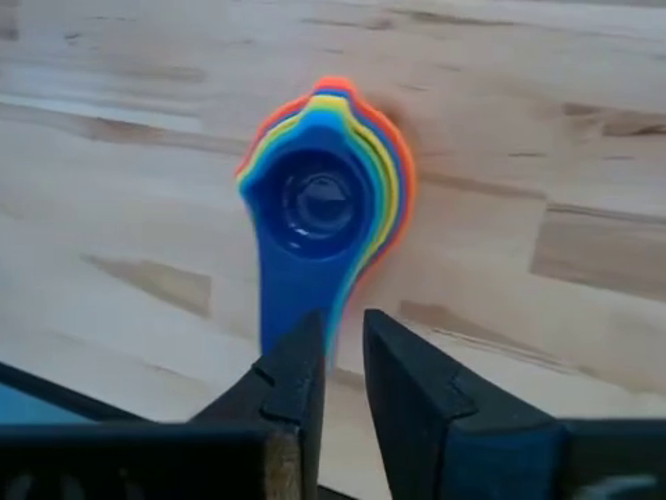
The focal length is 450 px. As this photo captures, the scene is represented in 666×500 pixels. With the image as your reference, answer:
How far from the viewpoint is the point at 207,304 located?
311mm

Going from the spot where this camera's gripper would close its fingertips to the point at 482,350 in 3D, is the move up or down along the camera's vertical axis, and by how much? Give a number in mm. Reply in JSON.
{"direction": "down", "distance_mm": 39}

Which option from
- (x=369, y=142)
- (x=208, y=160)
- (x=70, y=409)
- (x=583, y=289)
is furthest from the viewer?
(x=70, y=409)

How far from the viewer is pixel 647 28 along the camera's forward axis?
0.701 feet

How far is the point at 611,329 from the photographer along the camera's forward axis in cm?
24.6

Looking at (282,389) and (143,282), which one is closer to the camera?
(282,389)

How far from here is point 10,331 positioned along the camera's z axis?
1.223 ft

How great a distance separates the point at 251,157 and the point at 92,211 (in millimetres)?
179

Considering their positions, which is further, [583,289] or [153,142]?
[153,142]

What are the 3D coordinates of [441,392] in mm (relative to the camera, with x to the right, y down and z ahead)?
(16, 21, 68)

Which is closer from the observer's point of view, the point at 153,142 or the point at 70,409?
the point at 153,142

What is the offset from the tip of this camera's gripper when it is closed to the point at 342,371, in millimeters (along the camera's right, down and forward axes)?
(1, 60, 184)

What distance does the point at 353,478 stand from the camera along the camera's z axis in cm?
30.9

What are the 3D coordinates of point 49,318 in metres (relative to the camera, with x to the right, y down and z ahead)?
(-0.235, 0.057, 0.356)

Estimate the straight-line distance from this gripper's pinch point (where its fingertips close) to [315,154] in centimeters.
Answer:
10.6

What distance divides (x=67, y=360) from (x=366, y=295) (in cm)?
26.4

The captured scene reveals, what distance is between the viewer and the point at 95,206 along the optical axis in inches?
12.57

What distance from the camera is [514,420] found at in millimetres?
60

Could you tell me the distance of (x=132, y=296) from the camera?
0.327 metres

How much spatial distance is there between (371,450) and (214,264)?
0.163 metres

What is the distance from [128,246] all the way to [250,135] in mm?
127

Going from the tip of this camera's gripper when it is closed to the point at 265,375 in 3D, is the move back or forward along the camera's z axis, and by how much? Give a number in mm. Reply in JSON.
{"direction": "back", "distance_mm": 39}

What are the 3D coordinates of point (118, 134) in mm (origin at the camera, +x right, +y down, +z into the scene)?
(-148, -80, 301)

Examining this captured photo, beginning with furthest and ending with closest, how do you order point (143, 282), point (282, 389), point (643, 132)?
1. point (143, 282)
2. point (643, 132)
3. point (282, 389)

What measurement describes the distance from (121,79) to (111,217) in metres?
0.095

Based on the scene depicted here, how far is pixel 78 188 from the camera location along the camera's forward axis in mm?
320

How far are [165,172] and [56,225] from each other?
0.112m
